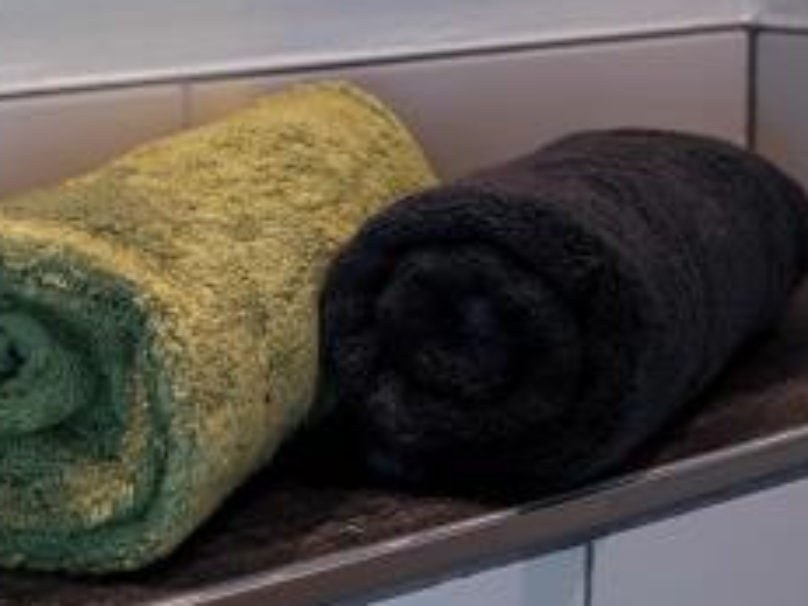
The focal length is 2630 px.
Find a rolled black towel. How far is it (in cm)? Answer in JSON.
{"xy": [557, 306], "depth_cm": 89.7}
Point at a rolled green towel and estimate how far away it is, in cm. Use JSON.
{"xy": [124, 331], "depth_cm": 85.9}
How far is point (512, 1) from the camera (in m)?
1.220
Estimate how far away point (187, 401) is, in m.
0.848
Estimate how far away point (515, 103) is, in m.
1.207
